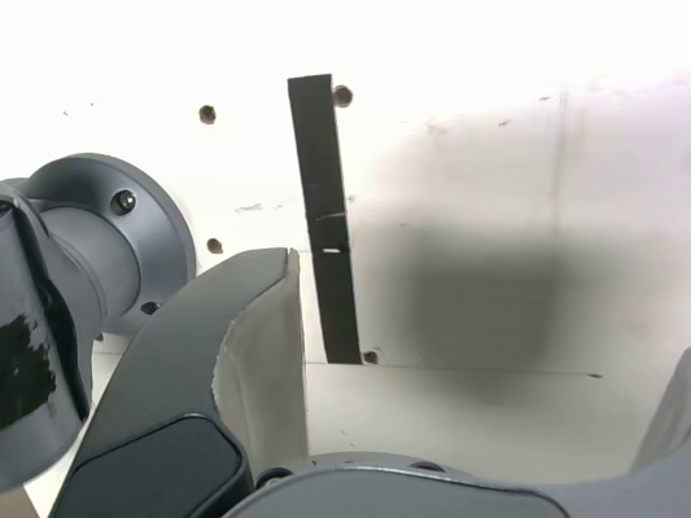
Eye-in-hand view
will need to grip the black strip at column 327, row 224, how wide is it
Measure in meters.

My estimate is 0.019m.

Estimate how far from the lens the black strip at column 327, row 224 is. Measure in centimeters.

It's about 24.8cm away.

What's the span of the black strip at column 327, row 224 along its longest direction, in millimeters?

I make the black strip at column 327, row 224 about 149mm.

